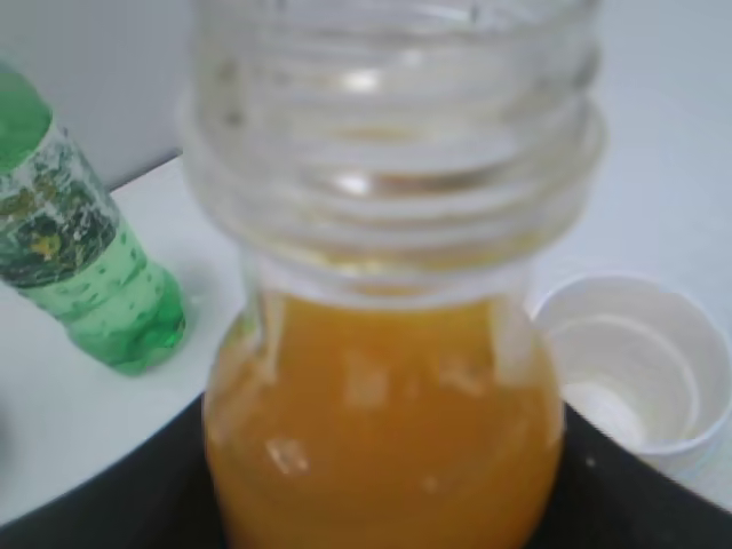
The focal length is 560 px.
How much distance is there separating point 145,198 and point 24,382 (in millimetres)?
129

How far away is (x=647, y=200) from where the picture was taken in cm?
35.2

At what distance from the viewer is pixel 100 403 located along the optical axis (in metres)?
0.272

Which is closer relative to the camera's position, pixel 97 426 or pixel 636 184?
pixel 97 426

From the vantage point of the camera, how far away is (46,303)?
0.244 meters

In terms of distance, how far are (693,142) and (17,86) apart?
38.8cm

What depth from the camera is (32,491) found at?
0.815 feet

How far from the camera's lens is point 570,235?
1.109 feet

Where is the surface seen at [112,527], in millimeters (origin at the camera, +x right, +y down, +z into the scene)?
(-29, 30, 64)

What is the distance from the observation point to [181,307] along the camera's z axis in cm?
30.2

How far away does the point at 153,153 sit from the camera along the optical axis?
1.250 ft

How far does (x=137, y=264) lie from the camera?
275mm

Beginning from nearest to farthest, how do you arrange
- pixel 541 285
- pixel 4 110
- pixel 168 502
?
pixel 168 502
pixel 4 110
pixel 541 285

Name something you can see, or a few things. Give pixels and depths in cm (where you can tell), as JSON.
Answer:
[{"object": "cup", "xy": [641, 366], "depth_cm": 25.8}, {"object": "bottle", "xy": [383, 424]}]

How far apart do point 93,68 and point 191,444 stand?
0.309m

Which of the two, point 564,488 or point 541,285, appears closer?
point 564,488

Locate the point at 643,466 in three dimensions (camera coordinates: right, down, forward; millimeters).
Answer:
(39, 29, 80)

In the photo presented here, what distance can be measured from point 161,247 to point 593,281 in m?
0.236
